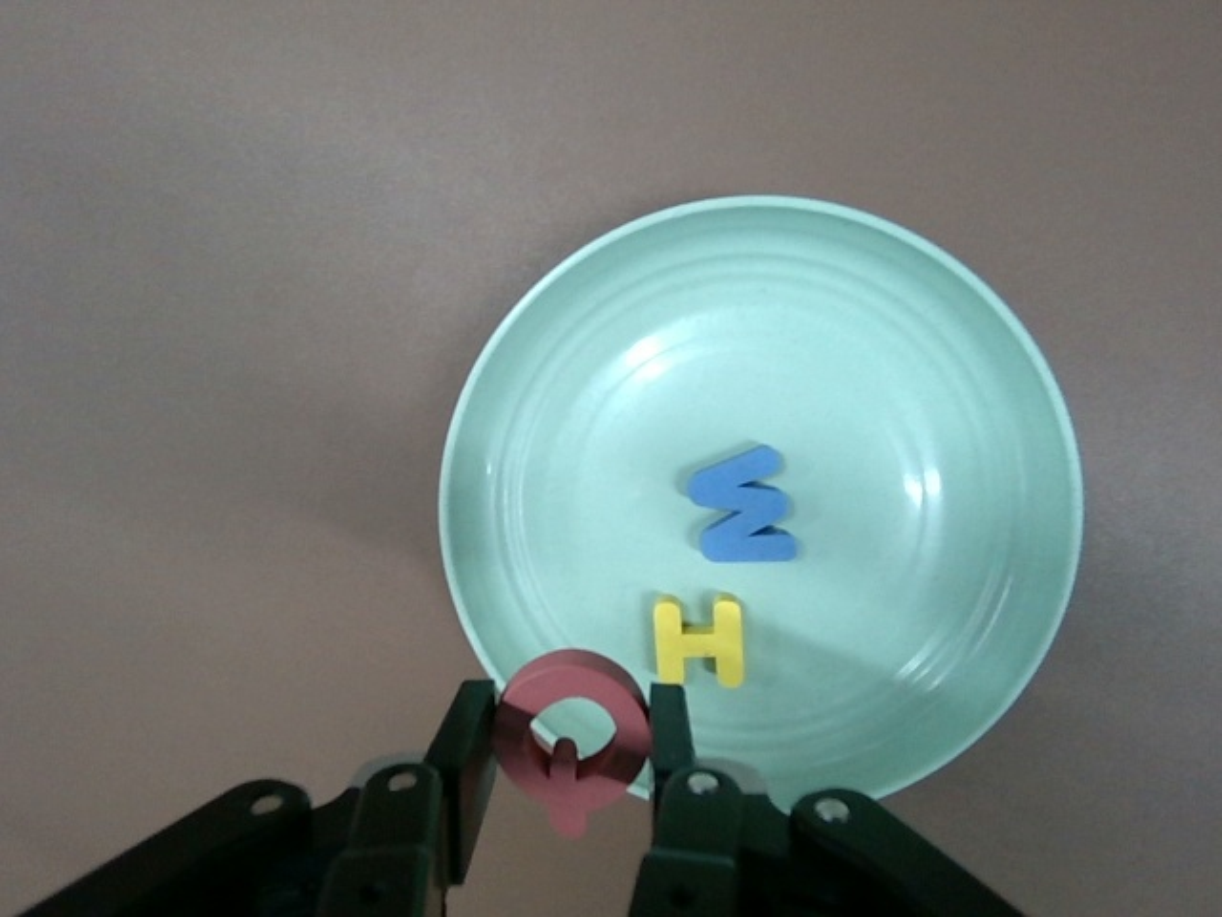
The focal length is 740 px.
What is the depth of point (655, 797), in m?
0.125
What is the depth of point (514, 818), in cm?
28.5
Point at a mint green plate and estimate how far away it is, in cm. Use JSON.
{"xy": [722, 325], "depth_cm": 24.6}
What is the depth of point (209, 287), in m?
0.270
